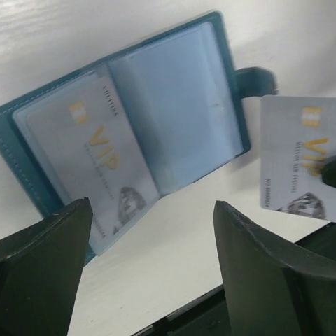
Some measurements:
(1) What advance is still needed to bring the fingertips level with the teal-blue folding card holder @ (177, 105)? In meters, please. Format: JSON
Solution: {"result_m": 0.075}
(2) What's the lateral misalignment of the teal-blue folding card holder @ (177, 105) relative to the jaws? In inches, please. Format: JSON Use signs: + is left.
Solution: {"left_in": -0.5}
